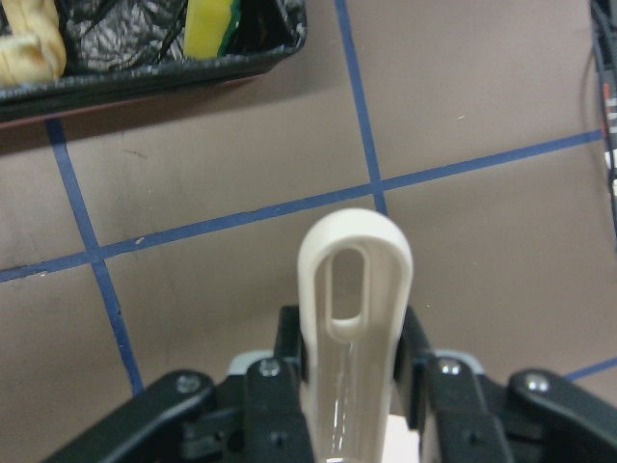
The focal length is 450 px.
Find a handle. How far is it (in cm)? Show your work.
Position in the image: (350, 351)
Edge pixels: (303, 335), (399, 335)
Apparent size = 399 - 303 = 96 px
True size: about 3.1 cm
Depth = focal length * true size / apparent size = 450 * 3.1 / 96 = 14.5 cm
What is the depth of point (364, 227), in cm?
12.4
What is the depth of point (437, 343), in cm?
43.2
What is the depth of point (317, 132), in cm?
39.8
